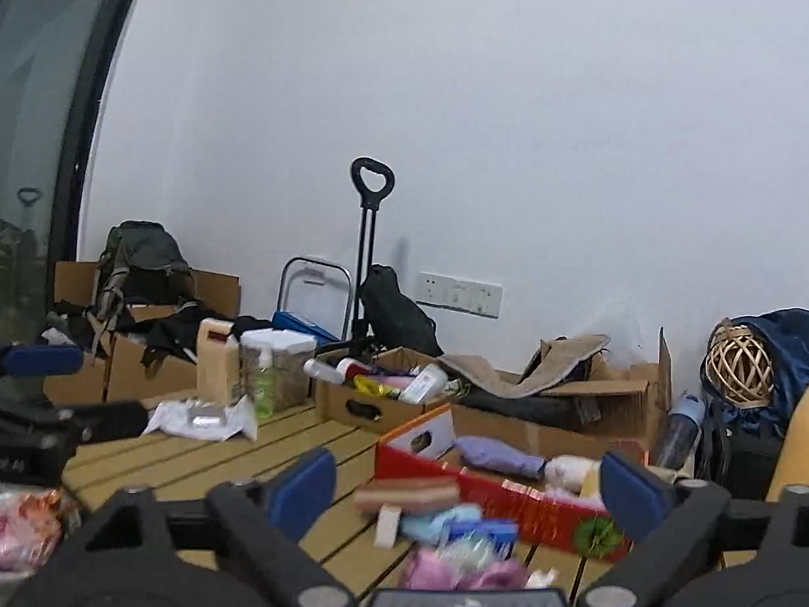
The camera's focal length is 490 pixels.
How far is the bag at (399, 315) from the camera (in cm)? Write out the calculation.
Real size ~ 13.1 cm
Edge pixels: (374, 335), (415, 303)
Size in the image = sqrt((415 - 374)**2 + (335 - 303)**2) = 52 px
Distance = focal length * real size / size in the image = 490 * 13.1 / 52 = 123.4 cm
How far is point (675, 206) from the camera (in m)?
1.149
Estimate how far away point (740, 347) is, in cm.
99.3
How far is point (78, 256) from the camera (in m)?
1.470
